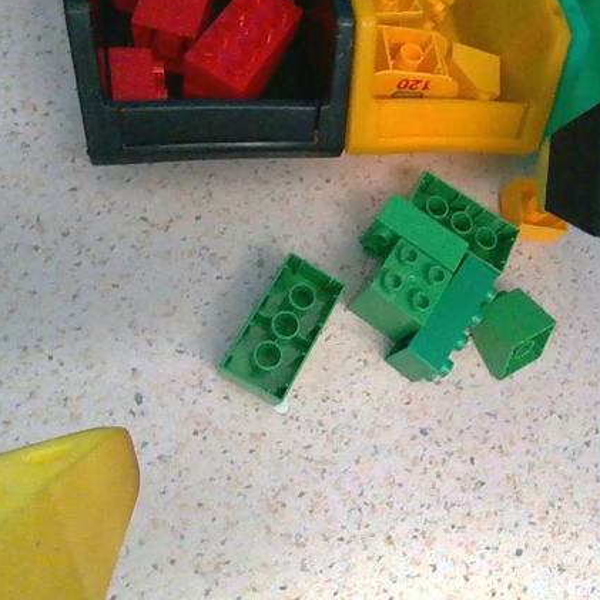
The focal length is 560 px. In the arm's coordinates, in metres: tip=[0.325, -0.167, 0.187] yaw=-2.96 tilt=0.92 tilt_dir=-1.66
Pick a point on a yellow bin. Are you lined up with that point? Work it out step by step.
Yellow bin: pixel (506, 14)
Going straight down, the gripper lands at: (243, 479)
Offset right in the picture ~ 0.125 m
Offset up in the picture ~ 0.257 m
Picture right, in the arm's axes = (cos(yaw), sin(yaw)) = (cos(-2.96), sin(-2.96)) = (-0.984, -0.181)
Picture up, in the arm's axes = (-sin(yaw), cos(yaw)) = (0.181, -0.984)
Move = offset right * picture right + offset up * picture up = 0.125 * (-0.984, -0.181) + 0.257 * (0.181, -0.984) = (-0.076, -0.276) m
Goal = tip + move = (0.325, -0.167) + (-0.076, -0.276) = (0.249, -0.443) m
Length of the move = sqrt((-0.076)**2 + (-0.276)**2) = 0.286 m
Lined up (within 0.02 m)? 0.286 >= 0.02, so no
